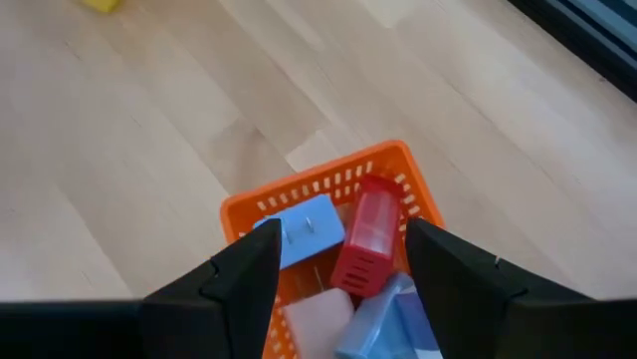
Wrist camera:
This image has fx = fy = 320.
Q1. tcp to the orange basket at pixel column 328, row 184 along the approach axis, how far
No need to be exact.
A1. 9 cm

